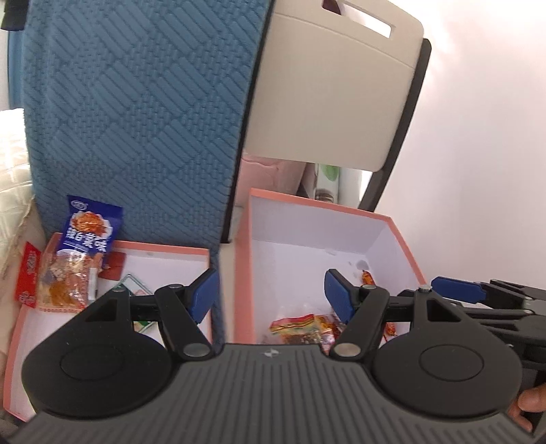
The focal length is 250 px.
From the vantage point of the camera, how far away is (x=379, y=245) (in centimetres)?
51.6

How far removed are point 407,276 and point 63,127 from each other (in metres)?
0.62

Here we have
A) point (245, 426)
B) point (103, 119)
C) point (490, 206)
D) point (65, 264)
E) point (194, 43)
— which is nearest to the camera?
point (245, 426)

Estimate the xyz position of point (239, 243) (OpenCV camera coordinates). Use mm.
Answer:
(-61, 43, 449)

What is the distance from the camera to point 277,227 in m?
0.49

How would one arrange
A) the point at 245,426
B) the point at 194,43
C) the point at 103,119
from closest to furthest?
the point at 245,426 → the point at 194,43 → the point at 103,119

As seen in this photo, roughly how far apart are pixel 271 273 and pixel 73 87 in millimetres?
449

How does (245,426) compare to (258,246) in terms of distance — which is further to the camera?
(258,246)

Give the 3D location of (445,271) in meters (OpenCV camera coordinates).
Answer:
(0.425, 0.131, 0.533)

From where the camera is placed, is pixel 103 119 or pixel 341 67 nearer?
pixel 103 119

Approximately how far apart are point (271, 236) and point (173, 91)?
0.31 m

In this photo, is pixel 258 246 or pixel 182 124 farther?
pixel 258 246

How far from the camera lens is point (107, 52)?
22.8 cm

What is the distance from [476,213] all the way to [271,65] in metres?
0.52

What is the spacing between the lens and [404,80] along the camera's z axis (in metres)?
0.40

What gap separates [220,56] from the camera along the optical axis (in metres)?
0.28

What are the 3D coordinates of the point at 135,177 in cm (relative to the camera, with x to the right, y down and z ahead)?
(-21.6, -6.4, 35.8)

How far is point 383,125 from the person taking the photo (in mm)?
446

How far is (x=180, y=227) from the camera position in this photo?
1.414 feet

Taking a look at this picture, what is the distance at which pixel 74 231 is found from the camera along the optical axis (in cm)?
35.9

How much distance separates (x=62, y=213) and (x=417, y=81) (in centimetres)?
71.9

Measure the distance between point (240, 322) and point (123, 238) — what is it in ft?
0.91

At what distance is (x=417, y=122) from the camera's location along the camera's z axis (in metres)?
0.63
